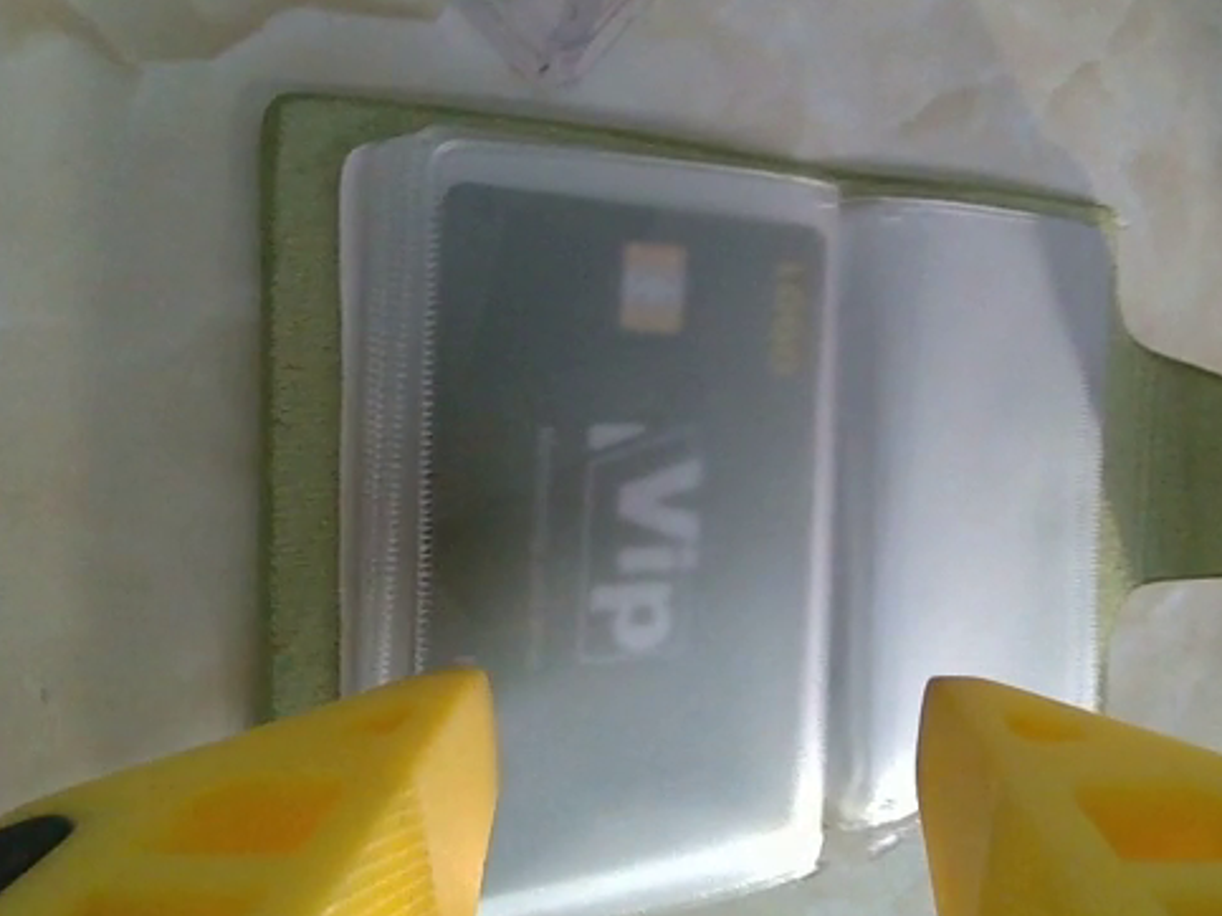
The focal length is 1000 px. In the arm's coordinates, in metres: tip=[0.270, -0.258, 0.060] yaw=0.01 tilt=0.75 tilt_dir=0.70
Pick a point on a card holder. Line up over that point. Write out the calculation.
Card holder: at (742, 507)
Where the gripper would land: (544, 639)
Gap right in the image ≈ 0.028 m
Gap up in the image ≈ 0.014 m
Image right, in the arm's axes = (cos(yaw), sin(yaw)) = (cos(0.01), sin(0.01)) = (1.000, 0.010)
Image up, in the arm's axes = (-sin(yaw), cos(yaw)) = (-0.010, 1.000)
Move = gap right * image right + gap up * image up = 0.028 * (1.000, 0.010) + 0.014 * (-0.010, 1.000) = (0.028, 0.014) m
New position = tip + move = (0.270, -0.258) + (0.028, 0.014) = (0.298, -0.244) m
Length of the move = sqrt(0.028^2 + 0.014^2) = 0.031 m
Lined up before the move (within 0.02 m)? 0.031 >= 0.02, so no
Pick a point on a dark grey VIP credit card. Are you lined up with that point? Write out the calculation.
Dark grey VIP credit card: at (628, 466)
Where the gripper would land: (544, 639)
Gap right in the image ≈ 0.011 m
Gap up in the image ≈ 0.020 m
Image right, in the arm's axes = (cos(yaw), sin(yaw)) = (cos(0.01), sin(0.01)) = (1.000, 0.010)
Image up, in the arm's axes = (-sin(yaw), cos(yaw)) = (-0.010, 1.000)
Move = gap right * image right + gap up * image up = 0.011 * (1.000, 0.010) + 0.020 * (-0.010, 1.000) = (0.011, 0.020) m
New position = tip + move = (0.270, -0.258) + (0.011, 0.020) = (0.281, -0.238) m
Length of the move = sqrt(0.011^2 + 0.020^2) = 0.023 m
Lined up (within 0.02 m)? 0.023 >= 0.02, so no
